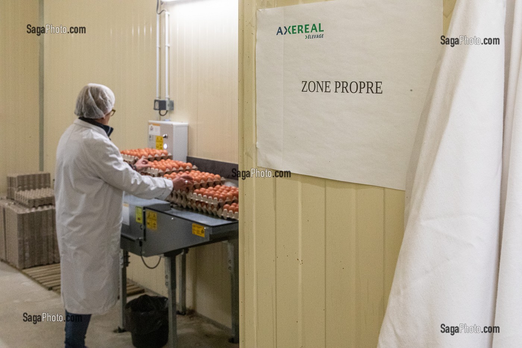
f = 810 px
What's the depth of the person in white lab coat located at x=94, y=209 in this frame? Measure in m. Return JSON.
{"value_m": 4.888}
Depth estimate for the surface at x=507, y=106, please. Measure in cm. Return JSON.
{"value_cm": 275.6}
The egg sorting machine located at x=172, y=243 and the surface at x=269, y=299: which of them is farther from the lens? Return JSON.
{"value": "egg sorting machine located at x=172, y=243"}
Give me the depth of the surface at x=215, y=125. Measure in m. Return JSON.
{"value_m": 5.536}
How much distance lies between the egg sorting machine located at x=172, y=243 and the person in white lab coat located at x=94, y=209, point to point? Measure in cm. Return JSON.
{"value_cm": 51.9}
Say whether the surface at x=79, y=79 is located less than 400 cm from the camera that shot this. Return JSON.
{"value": false}
